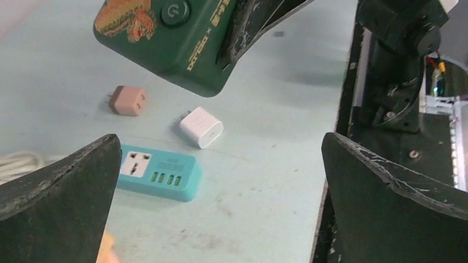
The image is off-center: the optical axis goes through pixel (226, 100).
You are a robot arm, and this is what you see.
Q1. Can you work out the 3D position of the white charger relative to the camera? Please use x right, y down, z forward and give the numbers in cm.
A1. (-3.3, 3.6, 46.0)

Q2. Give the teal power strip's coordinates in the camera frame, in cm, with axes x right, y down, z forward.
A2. (-8.1, 9.1, 41.8)

